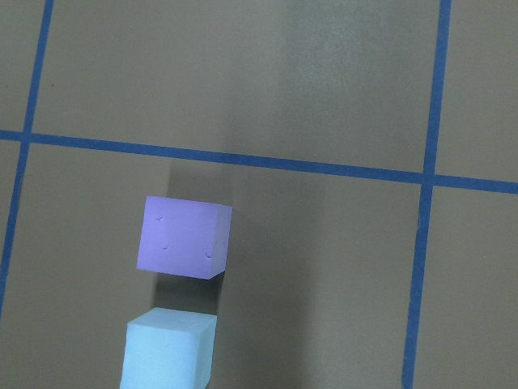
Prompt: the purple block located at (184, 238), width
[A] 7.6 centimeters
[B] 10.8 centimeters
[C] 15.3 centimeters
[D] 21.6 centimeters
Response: A

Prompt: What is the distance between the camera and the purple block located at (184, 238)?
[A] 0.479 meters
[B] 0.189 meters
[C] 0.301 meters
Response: C

